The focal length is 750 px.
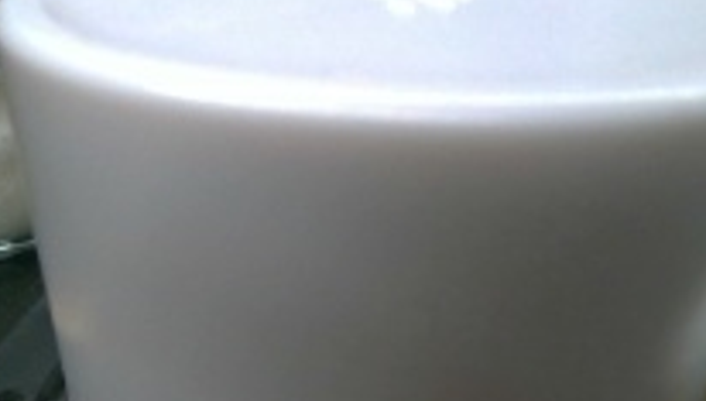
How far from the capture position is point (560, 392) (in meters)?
0.048

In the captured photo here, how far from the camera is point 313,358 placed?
4.5cm

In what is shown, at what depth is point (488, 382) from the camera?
0.151 feet

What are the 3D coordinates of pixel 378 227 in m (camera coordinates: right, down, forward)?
(0.001, 0.002, 0.041)

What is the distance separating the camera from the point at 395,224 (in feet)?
0.133

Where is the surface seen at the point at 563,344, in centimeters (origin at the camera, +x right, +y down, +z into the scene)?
(1.3, 0.9, 4.6)

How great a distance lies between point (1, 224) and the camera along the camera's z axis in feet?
0.659

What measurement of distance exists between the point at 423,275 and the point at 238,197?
1.1 cm

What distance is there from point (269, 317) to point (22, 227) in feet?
0.601

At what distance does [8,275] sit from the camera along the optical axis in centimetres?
19.7

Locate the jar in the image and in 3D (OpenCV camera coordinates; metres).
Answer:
(426, 275), at (0.004, 0.004, 0.042)

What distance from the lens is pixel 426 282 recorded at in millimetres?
42

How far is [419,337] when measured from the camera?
0.044 meters
